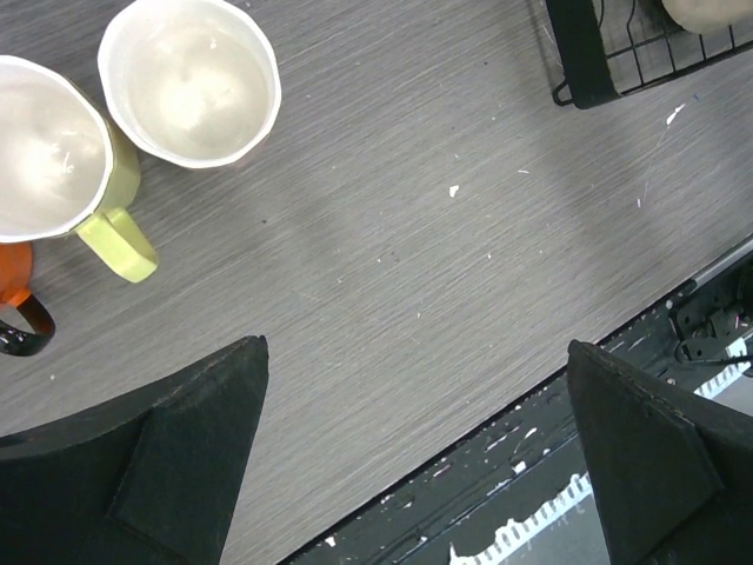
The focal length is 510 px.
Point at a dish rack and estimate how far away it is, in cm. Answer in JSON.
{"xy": [627, 50], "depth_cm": 42.0}
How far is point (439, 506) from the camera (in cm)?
44.7
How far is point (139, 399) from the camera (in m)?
0.095
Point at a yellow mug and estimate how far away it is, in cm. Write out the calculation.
Pixel: (31, 167)
Opposite edges: (20, 241), (66, 79)
Size in the image = √((66 - 20)² + (241 - 79)²) = 168 px
Actual size ≈ 7.6 cm
Distance = focal length · actual size / size in the image = 510 · 7.6 / 168 = 23.1 cm
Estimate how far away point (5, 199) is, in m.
0.232
